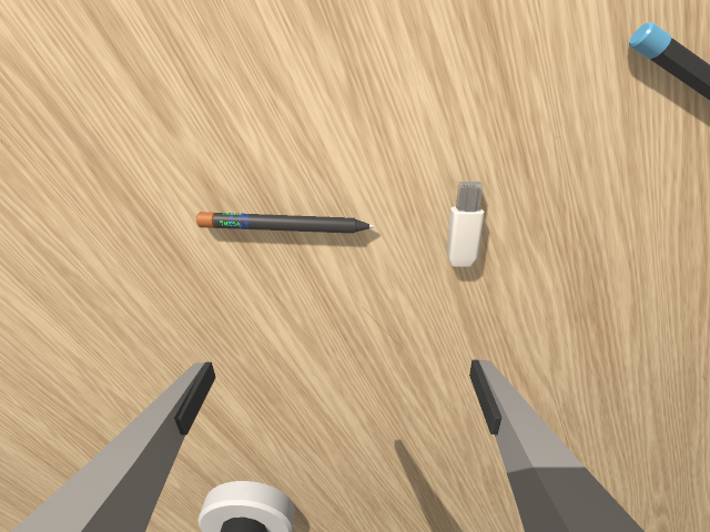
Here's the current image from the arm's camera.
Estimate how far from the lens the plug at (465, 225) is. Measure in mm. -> 200 millimetres
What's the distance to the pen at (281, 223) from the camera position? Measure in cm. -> 20.4 centimetres
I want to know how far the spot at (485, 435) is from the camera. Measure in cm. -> 29.9 centimetres
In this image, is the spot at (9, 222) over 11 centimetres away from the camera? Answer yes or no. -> yes
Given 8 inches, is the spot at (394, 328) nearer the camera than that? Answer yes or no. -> no
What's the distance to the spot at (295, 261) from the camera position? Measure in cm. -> 22.5 centimetres
